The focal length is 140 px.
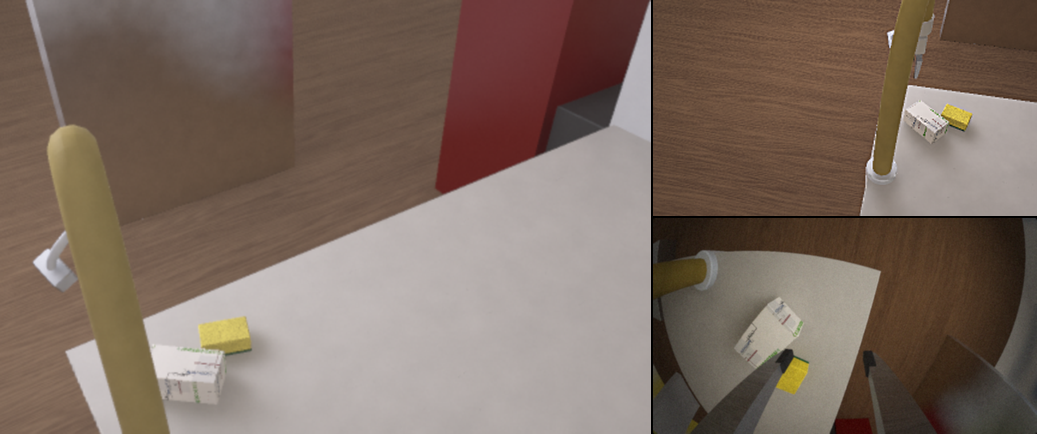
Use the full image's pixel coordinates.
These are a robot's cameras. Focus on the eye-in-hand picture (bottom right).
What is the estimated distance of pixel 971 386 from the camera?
2.280 feet

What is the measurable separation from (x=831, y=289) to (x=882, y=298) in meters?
0.718

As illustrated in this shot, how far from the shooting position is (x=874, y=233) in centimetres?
71.0

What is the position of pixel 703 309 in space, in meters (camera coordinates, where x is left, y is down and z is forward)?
(0.345, -0.040, 0.203)

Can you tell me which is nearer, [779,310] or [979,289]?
[779,310]

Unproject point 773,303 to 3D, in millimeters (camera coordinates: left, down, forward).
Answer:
(112, -35, 192)

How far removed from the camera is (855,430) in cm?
127.7

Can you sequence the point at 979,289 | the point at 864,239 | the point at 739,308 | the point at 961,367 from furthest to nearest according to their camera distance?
the point at 979,289 > the point at 961,367 > the point at 864,239 > the point at 739,308

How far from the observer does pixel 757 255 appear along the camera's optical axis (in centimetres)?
18.9

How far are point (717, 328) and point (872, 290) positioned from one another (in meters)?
0.369

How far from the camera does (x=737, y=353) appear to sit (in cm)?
25.8

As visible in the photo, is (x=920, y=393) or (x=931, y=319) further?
(x=920, y=393)

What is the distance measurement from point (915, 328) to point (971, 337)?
1044 mm

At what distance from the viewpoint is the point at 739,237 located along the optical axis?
1.925 feet

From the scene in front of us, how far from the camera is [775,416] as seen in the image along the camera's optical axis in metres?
0.370

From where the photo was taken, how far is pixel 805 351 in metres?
0.275

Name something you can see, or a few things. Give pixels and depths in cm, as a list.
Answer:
- sponge [793, 375]: 25.4 cm
- box [769, 333]: 19.3 cm

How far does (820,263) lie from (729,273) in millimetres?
190
